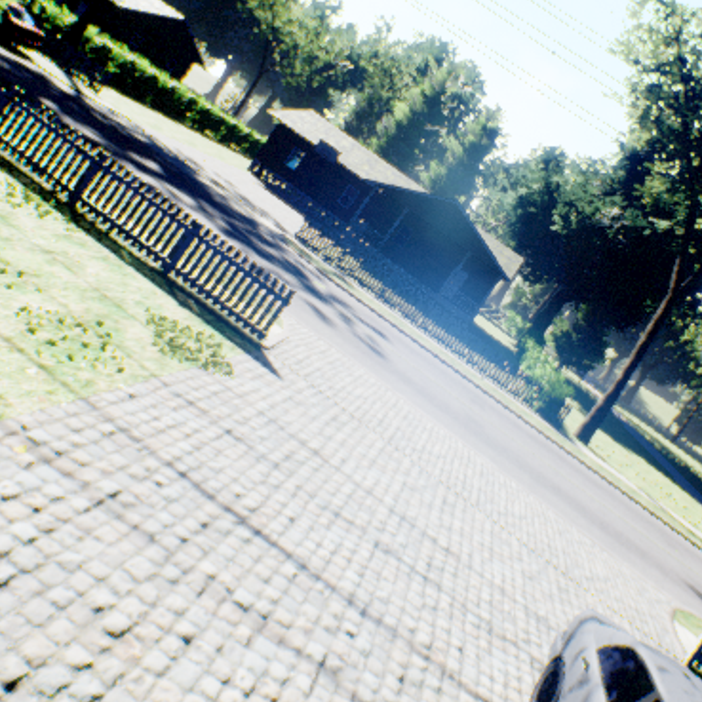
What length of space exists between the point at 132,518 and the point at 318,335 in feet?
32.9

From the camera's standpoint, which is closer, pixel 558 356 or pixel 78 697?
pixel 78 697

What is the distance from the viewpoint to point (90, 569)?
5.62 meters

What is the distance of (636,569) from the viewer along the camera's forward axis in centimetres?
1498

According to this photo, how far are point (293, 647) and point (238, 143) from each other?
56.2 meters

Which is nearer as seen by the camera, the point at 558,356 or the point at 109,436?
the point at 109,436

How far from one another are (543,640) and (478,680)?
2.19 metres

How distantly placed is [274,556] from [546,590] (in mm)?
5738

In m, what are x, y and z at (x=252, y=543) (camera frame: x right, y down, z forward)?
(-0.96, 1.96, 7.12)

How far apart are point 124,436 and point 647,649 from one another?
600 cm

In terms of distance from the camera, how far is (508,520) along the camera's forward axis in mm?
12544

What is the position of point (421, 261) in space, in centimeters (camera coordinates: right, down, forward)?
(527, -666, 4362)

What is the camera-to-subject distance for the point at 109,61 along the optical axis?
3783 centimetres

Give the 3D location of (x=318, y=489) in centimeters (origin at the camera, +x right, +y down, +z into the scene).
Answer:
(-36, 184, 902)

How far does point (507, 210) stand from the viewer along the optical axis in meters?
55.6

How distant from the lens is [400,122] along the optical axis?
7308cm

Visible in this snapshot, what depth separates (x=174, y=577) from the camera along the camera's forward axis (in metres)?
6.06

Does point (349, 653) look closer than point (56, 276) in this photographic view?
Yes

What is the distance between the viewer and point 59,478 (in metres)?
6.32

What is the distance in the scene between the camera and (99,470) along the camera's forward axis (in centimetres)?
672

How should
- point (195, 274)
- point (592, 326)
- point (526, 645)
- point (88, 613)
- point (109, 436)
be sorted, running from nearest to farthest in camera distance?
point (88, 613)
point (109, 436)
point (526, 645)
point (195, 274)
point (592, 326)

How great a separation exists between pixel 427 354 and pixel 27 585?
19.3m

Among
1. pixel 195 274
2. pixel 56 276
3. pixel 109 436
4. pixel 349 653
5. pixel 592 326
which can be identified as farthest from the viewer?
pixel 592 326
